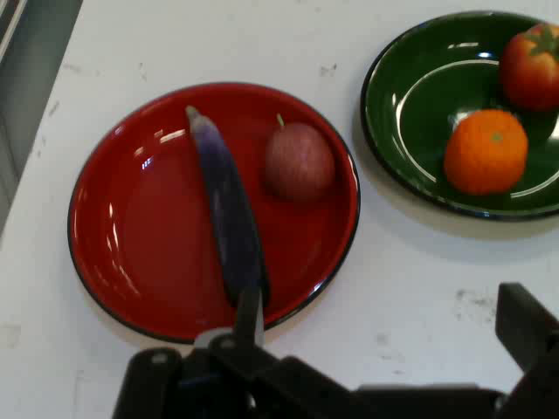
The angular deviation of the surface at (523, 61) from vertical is 45°.
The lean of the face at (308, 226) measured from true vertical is 89°.
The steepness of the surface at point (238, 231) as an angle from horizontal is 2°.
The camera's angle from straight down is 28°.
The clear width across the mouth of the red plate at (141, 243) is 230 mm.
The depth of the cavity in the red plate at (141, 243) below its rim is 34 mm.
